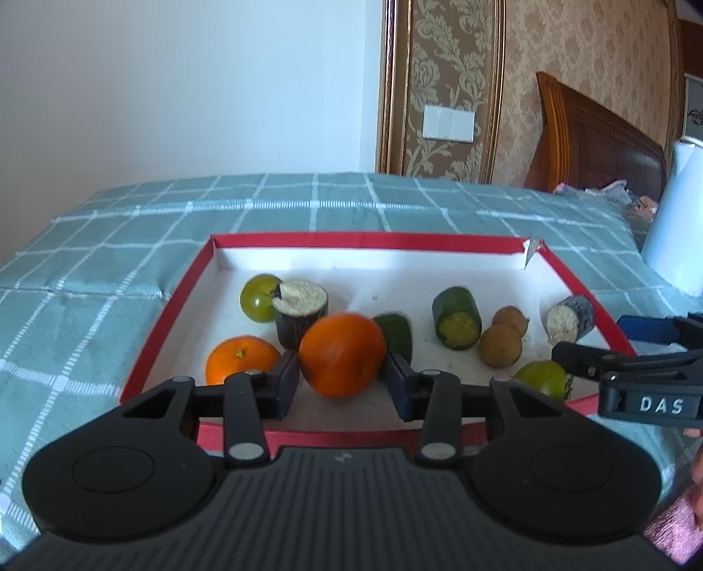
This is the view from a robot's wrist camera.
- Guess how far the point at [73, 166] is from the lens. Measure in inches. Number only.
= 23.0
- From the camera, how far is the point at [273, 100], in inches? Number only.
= 27.1
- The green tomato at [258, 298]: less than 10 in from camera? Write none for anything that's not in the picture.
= Yes
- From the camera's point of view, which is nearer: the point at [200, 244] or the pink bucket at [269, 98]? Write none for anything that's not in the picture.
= none
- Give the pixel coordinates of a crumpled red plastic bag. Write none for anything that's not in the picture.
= none
